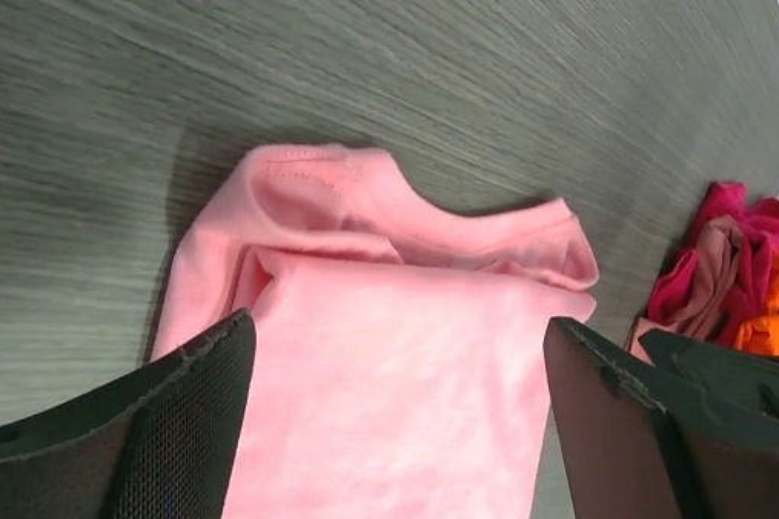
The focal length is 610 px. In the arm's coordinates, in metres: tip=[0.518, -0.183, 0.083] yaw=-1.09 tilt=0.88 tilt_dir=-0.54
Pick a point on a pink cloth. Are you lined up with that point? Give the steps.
Pink cloth: pixel (380, 498)
Spot straight below the gripper: (297, 264)
Gap right in the image: about 0.025 m
Gap up in the image: about -0.114 m
Image right, in the arm's axes = (cos(yaw), sin(yaw)) = (cos(-1.09), sin(-1.09)) = (0.462, -0.887)
Image up, in the arm's axes = (-sin(yaw), cos(yaw)) = (0.887, 0.462)
Move = gap right * image right + gap up * image up = 0.025 * (0.462, -0.887) + (-0.114) * (0.887, 0.462) = (-0.090, -0.075) m
New position = tip + move = (0.518, -0.183) + (-0.090, -0.075) = (0.428, -0.258) m
Length of the move = sqrt((-0.090)^2 + (-0.075)^2) = 0.117 m
Lined up (within 0.02 m)? 0.117 >= 0.02, so no
